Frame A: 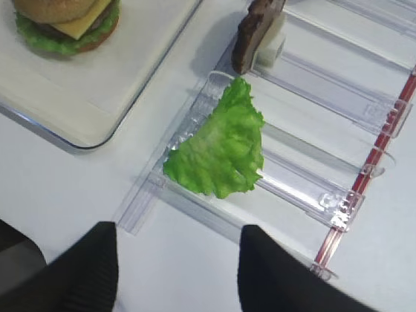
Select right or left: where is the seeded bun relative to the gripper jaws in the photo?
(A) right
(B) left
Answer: (B)
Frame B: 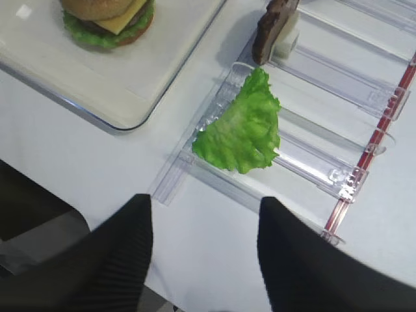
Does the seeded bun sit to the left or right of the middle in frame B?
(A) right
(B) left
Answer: (B)
